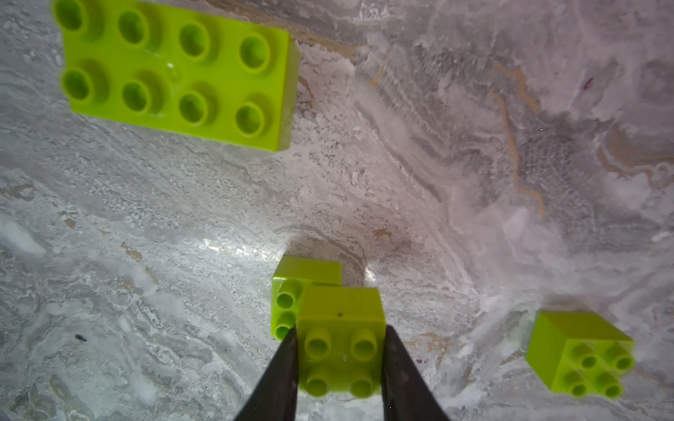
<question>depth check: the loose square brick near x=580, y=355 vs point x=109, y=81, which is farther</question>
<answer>loose square brick near x=580, y=355</answer>
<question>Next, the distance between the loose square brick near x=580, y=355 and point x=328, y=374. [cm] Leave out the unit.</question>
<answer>12.1</answer>
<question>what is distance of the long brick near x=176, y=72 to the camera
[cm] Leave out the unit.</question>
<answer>6.8</answer>
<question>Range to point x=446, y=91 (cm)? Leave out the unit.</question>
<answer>10.4</answer>
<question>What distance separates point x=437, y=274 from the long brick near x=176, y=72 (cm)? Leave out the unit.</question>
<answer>13.5</answer>
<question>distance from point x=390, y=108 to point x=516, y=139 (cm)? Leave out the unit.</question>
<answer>6.0</answer>
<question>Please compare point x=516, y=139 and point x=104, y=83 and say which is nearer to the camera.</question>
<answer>point x=104, y=83</answer>
